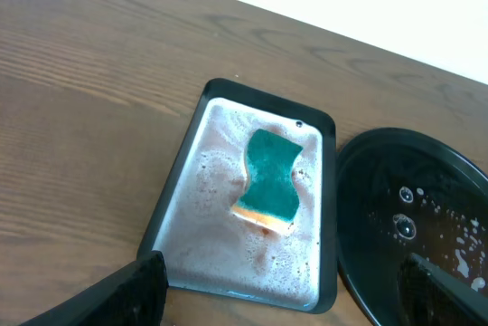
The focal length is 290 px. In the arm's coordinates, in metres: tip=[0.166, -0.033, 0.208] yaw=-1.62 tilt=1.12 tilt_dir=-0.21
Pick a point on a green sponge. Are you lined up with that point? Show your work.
Green sponge: pixel (273, 175)
Going straight down, the gripper lands: below the image
Gap right in the image ≈ 0.051 m
Gap up in the image ≈ 0.167 m
Image right, in the arm's axes = (cos(yaw), sin(yaw)) = (cos(-1.62), sin(-1.62)) = (-0.049, -0.999)
Image up, in the arm's axes = (-sin(yaw), cos(yaw)) = (0.999, -0.049)
Move = gap right * image right + gap up * image up = 0.051 * (-0.049, -0.999) + 0.167 * (0.999, -0.049) = (0.164, -0.059) m
Goal = tip + move = (0.166, -0.033) + (0.164, -0.059) = (0.330, -0.092) m
Length of the move = sqrt(0.164^2 + (-0.059)^2) = 0.174 m
Lined up (within 0.02 m)? 0.174 >= 0.02, so no
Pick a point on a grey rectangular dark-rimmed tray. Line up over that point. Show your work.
Grey rectangular dark-rimmed tray: pixel (186, 236)
Going straight down, the gripper lands: below the image
Gap right in the image ≈ -0.030 m
Gap up in the image ≈ 0.088 m
Image right, in the arm's axes = (cos(yaw), sin(yaw)) = (cos(-1.62), sin(-1.62)) = (-0.049, -0.999)
Image up, in the arm's axes = (-sin(yaw), cos(yaw)) = (0.999, -0.049)
Move = gap right * image right + gap up * image up = -0.030 * (-0.049, -0.999) + 0.088 * (0.999, -0.049) = (0.089, 0.026) m
Goal = tip + move = (0.166, -0.033) + (0.089, 0.026) = (0.255, -0.007) m
Length of the move = sqrt(0.089^2 + 0.026^2) = 0.093 m
Lined up before the move (within 0.02 m)? 0.093 >= 0.02, so no
